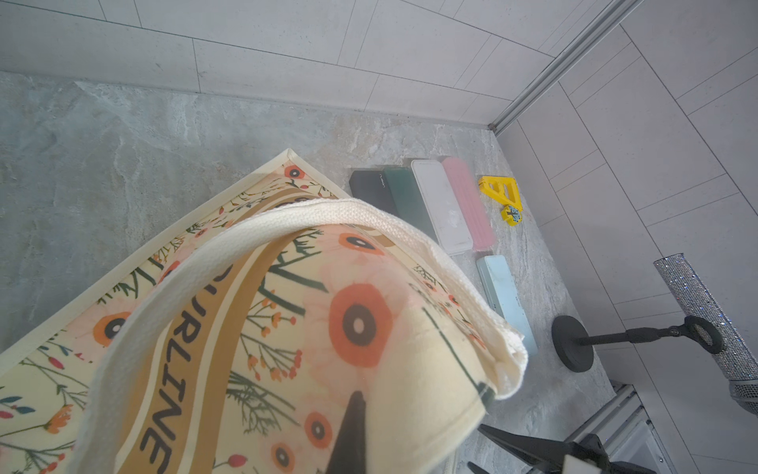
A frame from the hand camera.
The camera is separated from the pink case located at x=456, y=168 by 0.621m.
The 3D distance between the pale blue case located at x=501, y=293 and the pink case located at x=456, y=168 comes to 0.281m.
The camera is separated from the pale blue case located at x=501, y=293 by 0.556m.
